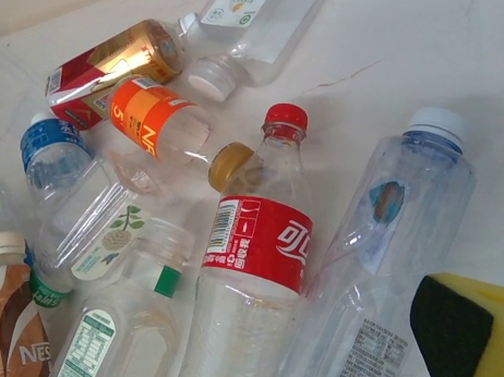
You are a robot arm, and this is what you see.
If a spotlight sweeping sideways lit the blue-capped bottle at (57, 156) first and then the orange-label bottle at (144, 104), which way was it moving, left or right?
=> Right.
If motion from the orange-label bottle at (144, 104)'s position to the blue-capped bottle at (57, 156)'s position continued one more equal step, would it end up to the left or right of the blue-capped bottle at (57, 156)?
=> Left.
